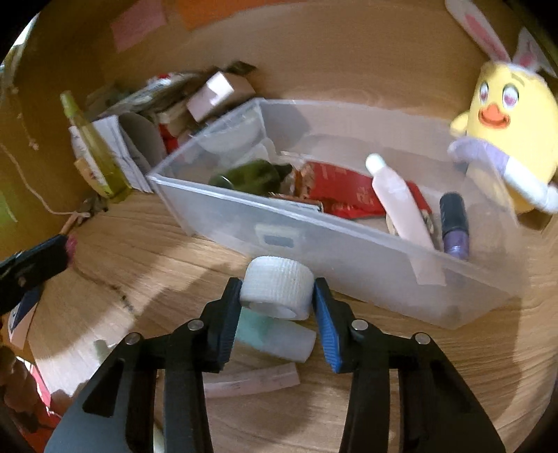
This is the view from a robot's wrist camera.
### Would the teal tube at (275, 334) be more than 5.5 cm from the camera in this shot?
yep

### Work out how far the teal tube at (275, 334) is from the pale pink tube at (250, 382). (in cm) Leave out the unit.
3.4

### Need depth of the spot at (310, 96) from the camera. (in cm) Leave out the unit.
26.2

### The pale pink tube at (250, 382) closer than the spot at (395, 218)?
yep

### Measure the spot at (309, 172) to the spot at (303, 77), straight line. (in cm) Leave out the unit.
17.3

### How far into the scene is the spot at (189, 219), counting from the camera (cm)? Leave out the unit.
17.7

### How far apart are the spot at (310, 96) and the spot at (258, 372) in real space, point to point (cm)? Leave out the unit.
32.3

### Who is nearer to the camera, the spot at (309, 172) or the spot at (258, 372)?
spot at (258, 372)

